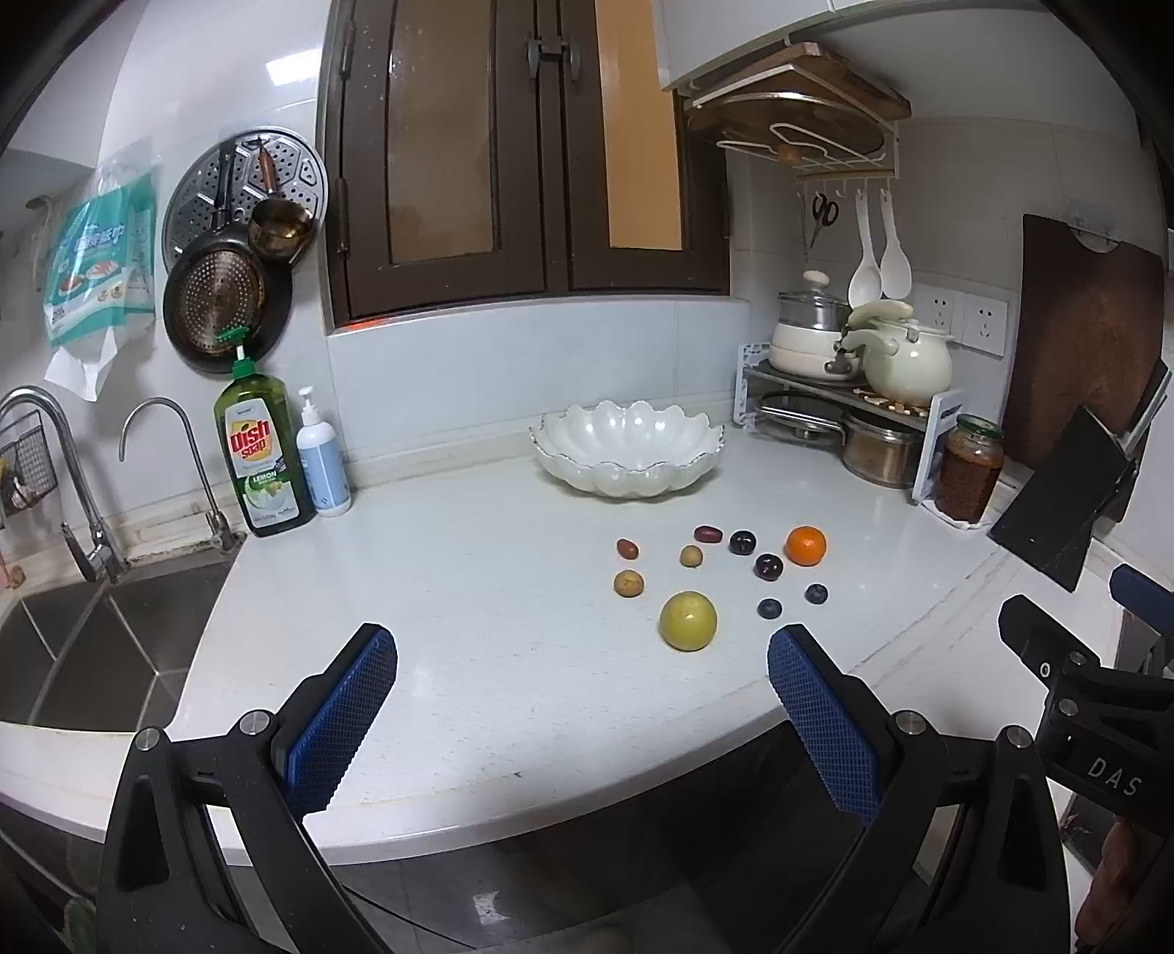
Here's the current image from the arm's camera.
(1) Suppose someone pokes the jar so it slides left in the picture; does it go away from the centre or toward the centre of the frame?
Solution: toward the centre
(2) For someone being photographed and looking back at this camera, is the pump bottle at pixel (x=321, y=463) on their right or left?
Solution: right
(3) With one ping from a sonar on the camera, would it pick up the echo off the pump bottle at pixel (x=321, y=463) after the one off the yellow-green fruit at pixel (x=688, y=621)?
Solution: yes
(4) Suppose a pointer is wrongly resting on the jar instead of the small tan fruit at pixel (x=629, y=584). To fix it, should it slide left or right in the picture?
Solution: left
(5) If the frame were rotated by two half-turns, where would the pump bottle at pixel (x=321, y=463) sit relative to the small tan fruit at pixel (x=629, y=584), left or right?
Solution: left
